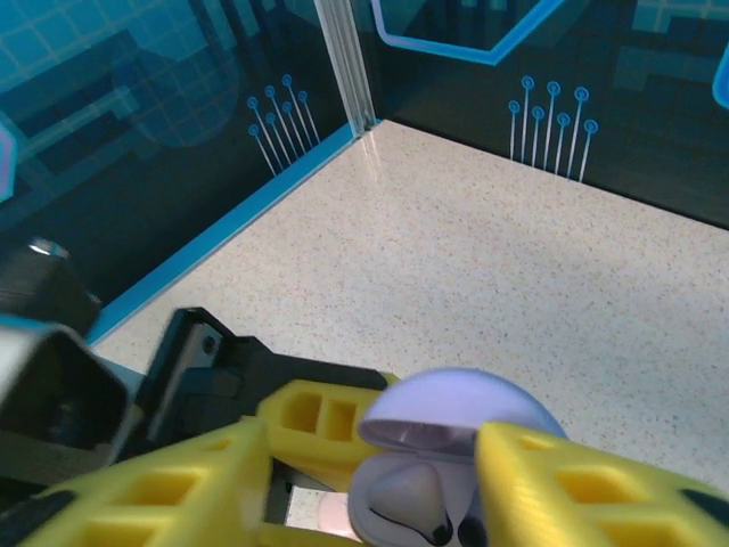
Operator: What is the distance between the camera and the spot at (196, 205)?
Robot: 72.6 centimeters.
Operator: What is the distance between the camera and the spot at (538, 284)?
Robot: 53.1 centimeters.
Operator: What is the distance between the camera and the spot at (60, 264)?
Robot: 8.9 centimeters.
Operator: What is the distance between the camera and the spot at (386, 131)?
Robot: 80.8 centimeters.
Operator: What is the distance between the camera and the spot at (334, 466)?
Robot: 10.9 centimeters.
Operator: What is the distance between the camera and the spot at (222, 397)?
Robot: 12.0 centimeters.
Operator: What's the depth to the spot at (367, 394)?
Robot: 11.9 centimeters.
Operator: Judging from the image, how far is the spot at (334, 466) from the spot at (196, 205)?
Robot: 69.2 centimeters.
